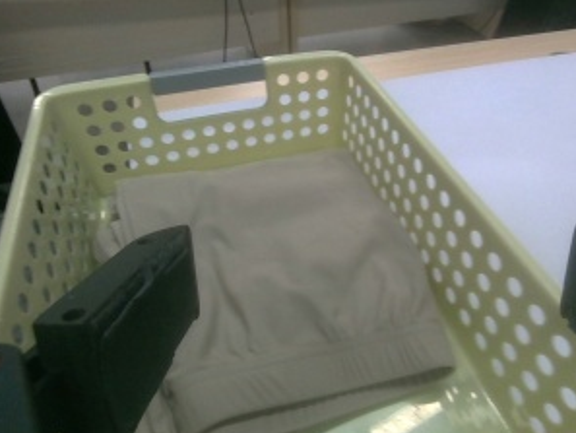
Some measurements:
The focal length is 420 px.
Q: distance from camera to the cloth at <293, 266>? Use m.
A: about 0.242 metres
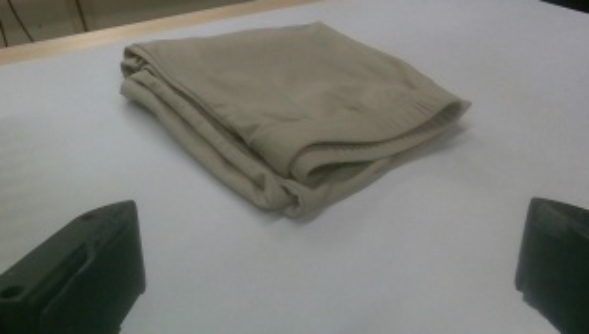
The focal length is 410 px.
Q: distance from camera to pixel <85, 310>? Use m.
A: about 0.068 metres
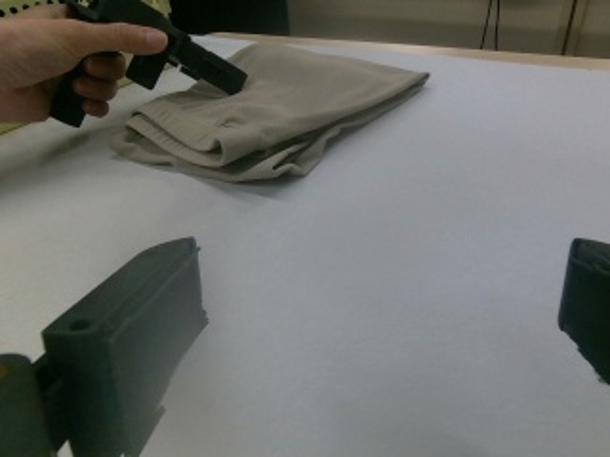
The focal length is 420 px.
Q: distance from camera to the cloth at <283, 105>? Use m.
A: about 0.323 metres
